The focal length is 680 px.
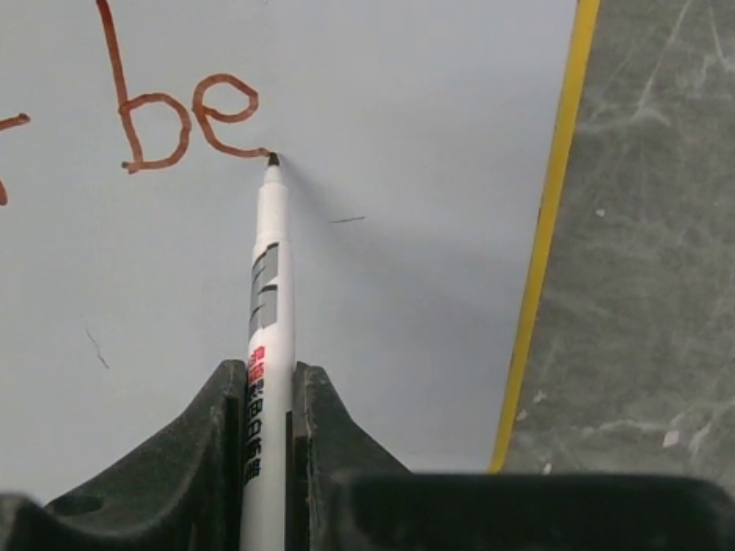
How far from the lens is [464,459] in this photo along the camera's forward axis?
310mm

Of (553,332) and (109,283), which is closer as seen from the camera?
(109,283)

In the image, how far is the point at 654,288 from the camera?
1.348 feet

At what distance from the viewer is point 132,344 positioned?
0.220m

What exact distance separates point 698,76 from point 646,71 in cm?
3.5

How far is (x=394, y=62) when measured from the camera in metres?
0.187

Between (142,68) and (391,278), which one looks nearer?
(142,68)

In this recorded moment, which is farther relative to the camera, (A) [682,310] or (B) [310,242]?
(A) [682,310]

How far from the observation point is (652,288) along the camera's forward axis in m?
0.411

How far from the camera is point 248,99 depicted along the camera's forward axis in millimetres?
182

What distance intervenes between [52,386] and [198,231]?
7.8 centimetres

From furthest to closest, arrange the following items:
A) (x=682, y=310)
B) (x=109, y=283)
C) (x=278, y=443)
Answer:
(x=682, y=310) > (x=109, y=283) > (x=278, y=443)

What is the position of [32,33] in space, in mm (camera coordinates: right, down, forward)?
(-80, -57, 156)

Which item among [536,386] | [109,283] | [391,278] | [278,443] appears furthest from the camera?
[536,386]

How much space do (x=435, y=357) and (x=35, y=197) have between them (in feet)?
0.500

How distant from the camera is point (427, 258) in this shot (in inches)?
9.10

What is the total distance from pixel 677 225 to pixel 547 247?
0.718 feet

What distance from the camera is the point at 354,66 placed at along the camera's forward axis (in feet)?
0.604

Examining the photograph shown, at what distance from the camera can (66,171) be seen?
0.179 m

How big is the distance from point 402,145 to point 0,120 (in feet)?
0.359

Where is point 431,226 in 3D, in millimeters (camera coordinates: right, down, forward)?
(20, -16, 224)

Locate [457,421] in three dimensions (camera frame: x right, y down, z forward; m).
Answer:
(0.037, 0.062, 0.290)

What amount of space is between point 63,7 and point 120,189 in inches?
1.96
